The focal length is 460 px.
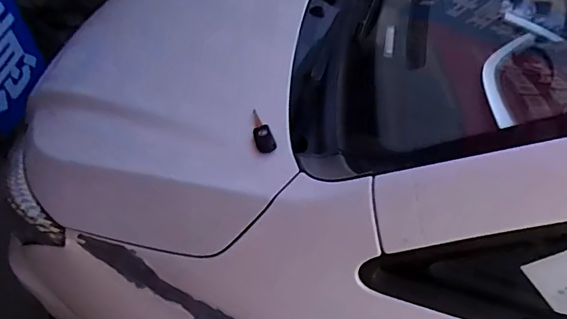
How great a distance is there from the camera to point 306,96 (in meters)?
0.764

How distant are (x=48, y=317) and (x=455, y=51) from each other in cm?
129.0

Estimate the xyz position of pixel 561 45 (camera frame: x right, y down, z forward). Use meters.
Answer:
(0.491, -0.200, 0.797)

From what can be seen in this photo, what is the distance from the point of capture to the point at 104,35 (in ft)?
3.469

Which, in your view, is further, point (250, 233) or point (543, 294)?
point (250, 233)

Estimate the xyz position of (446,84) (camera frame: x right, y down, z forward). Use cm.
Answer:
(27.0, -12.5, 75.7)

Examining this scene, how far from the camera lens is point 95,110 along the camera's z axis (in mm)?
1101

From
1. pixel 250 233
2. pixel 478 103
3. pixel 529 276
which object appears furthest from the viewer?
pixel 478 103

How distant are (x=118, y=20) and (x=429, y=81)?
72.4 cm

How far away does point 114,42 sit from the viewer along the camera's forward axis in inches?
43.16

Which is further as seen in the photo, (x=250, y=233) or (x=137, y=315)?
(x=137, y=315)

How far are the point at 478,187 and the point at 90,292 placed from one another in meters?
0.756

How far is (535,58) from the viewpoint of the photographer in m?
0.778

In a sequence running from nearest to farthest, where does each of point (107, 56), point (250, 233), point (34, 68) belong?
point (250, 233)
point (107, 56)
point (34, 68)

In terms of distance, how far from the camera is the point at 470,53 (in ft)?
2.696

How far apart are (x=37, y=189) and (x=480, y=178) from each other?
781 mm

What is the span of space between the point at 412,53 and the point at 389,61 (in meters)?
0.058

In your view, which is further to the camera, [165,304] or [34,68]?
[34,68]

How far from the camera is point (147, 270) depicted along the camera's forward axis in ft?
2.500

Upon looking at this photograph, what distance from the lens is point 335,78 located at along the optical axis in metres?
0.776

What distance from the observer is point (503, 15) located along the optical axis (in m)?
0.911

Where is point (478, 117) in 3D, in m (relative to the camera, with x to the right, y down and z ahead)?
(0.302, -0.064, 0.703)

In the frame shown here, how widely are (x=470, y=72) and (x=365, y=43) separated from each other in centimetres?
18.8
